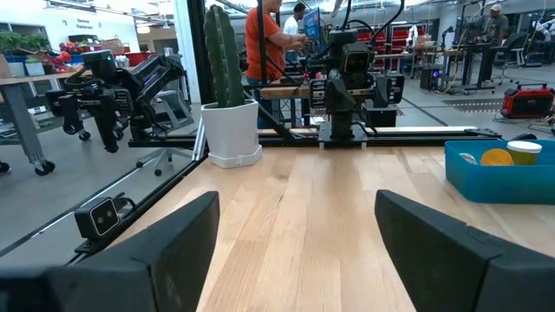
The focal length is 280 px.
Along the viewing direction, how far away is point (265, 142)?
79 centimetres

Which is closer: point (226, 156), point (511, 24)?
Point (226, 156)

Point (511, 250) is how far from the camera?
6 centimetres

